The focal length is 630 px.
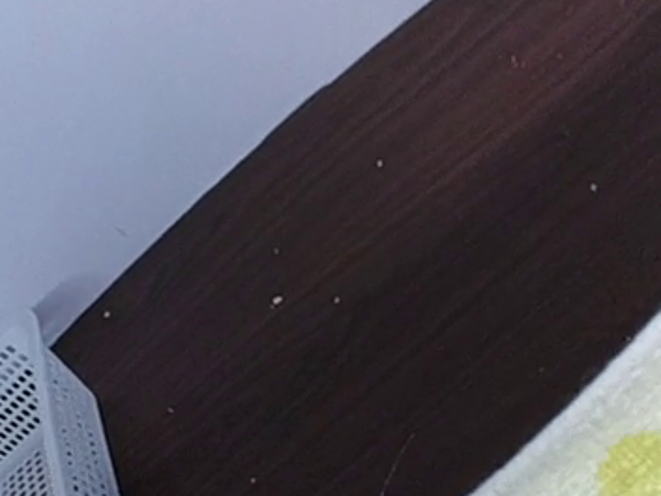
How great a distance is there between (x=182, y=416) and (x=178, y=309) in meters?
0.104

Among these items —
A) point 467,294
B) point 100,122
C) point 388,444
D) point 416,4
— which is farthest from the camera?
point 416,4

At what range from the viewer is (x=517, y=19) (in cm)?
51.6

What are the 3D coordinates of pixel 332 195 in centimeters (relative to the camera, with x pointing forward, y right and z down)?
(51.8, 0.2, -4.3)

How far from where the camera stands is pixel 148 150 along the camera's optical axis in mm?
567

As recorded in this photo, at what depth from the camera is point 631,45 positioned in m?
0.439

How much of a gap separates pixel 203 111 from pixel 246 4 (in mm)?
107

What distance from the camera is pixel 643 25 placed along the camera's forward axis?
442 mm

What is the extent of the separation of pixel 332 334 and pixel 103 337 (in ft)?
0.865

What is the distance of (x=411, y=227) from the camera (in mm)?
460

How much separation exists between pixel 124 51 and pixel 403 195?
26.5 centimetres

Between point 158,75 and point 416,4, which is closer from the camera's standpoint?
point 158,75

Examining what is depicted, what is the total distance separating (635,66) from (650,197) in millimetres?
121

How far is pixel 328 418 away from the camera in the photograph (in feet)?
1.356

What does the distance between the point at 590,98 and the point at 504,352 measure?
206 millimetres

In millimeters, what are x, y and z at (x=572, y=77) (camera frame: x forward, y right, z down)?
(453, 186, -134)

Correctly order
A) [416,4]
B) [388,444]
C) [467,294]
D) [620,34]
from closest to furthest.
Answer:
[388,444] → [467,294] → [620,34] → [416,4]

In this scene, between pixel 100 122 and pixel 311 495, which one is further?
pixel 100 122

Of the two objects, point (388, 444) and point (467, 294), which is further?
point (467, 294)

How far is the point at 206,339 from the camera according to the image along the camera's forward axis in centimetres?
51.0

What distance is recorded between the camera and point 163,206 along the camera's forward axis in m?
0.608

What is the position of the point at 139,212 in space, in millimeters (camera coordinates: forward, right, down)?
(599, -187, -36)

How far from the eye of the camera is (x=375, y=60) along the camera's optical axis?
58.4 cm
